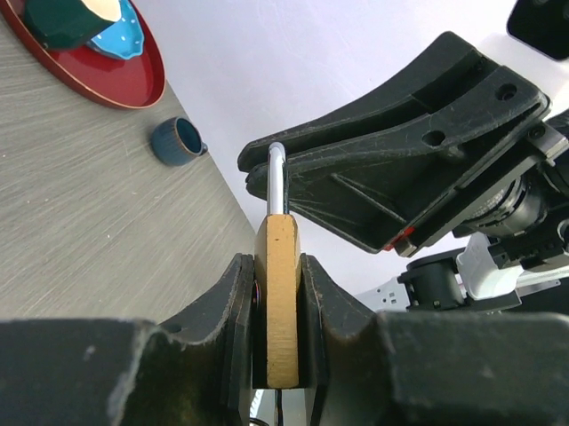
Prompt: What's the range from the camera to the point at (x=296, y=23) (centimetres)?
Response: Roughly 70.1 cm from the viewpoint.

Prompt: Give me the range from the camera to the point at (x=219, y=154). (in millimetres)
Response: Maybe 855 mm.

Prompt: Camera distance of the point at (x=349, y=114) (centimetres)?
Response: It's roughly 17.3 cm from the lens.

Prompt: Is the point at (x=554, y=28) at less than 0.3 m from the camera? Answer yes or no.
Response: Yes.

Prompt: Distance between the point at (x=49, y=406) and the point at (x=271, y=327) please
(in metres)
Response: That's roughly 0.076 m.

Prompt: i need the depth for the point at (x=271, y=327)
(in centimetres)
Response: 10.2 cm.

